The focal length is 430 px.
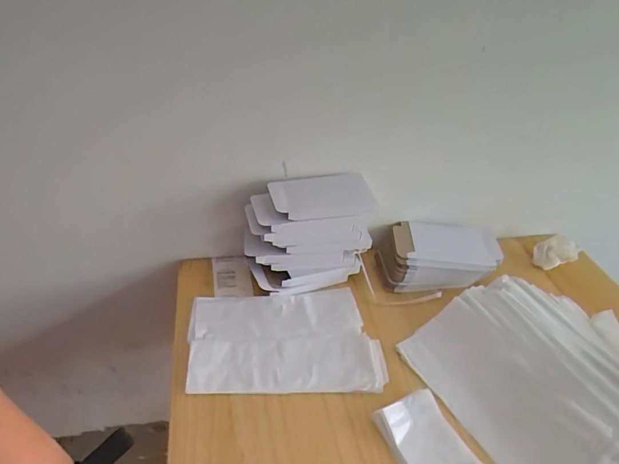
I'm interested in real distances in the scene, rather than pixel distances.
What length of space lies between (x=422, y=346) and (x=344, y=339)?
0.112 m

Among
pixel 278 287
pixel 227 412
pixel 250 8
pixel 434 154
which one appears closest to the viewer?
pixel 250 8

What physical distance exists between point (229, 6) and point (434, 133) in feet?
0.959

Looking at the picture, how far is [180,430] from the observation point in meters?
0.508

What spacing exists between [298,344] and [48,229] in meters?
0.469

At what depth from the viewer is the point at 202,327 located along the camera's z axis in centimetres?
61.7

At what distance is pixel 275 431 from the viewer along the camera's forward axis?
0.517 meters

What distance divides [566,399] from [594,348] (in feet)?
0.338

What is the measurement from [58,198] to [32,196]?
4.3cm

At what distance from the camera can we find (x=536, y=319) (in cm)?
58.4

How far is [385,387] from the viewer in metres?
0.564

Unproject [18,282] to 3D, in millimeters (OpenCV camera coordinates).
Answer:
(-523, 90, 768)

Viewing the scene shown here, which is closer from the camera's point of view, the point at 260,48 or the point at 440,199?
the point at 260,48

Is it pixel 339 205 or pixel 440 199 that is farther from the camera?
pixel 440 199

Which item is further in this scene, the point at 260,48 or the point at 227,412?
the point at 227,412

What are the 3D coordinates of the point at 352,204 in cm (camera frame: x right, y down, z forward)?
(6.3, -4.1, 63.4)

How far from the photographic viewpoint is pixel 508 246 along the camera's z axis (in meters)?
0.803

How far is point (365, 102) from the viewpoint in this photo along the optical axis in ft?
1.607

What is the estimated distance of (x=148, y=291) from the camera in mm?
769

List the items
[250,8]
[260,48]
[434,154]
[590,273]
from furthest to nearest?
[590,273] > [434,154] > [260,48] > [250,8]

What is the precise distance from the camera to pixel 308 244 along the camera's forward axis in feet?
2.119

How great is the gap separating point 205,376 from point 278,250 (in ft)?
0.676

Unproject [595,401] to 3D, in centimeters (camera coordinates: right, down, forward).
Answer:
(33.5, 19.9, 50.1)
